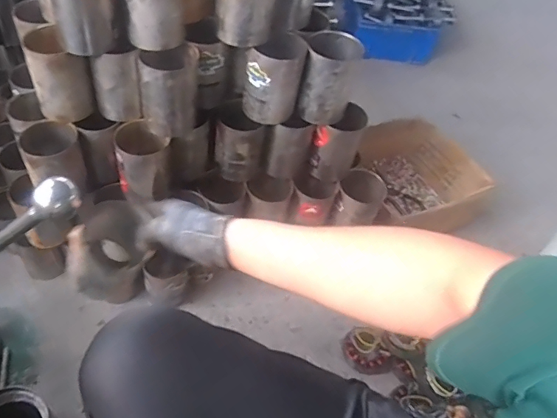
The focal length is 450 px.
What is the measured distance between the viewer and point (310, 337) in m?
0.959

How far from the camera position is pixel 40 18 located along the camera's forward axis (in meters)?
0.676

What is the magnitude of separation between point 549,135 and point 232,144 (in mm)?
1520

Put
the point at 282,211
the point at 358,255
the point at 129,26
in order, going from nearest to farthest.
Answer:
the point at 358,255, the point at 129,26, the point at 282,211

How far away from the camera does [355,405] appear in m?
0.479

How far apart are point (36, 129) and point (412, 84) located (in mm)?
1368

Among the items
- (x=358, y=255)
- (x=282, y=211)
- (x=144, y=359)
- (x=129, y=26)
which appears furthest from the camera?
(x=282, y=211)

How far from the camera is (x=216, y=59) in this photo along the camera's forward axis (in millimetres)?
717

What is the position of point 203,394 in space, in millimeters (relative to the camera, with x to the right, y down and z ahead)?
(-70, 170, 414)

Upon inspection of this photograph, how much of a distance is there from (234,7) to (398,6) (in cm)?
117.6

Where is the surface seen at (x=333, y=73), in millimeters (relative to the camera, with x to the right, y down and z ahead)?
(85, -219, 725)

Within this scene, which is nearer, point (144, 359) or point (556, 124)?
point (144, 359)

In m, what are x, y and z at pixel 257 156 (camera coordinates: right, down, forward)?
(-0.043, -0.101, 0.849)

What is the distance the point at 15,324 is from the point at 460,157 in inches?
42.86

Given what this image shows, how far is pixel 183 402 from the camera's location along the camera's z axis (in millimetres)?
406

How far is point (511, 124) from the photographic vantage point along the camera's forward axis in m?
1.959

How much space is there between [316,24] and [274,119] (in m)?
0.187

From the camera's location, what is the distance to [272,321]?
3.189 ft

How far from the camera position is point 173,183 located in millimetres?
808

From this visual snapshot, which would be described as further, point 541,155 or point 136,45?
point 541,155

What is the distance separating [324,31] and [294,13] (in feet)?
0.200

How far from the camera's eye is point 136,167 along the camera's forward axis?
0.713 meters
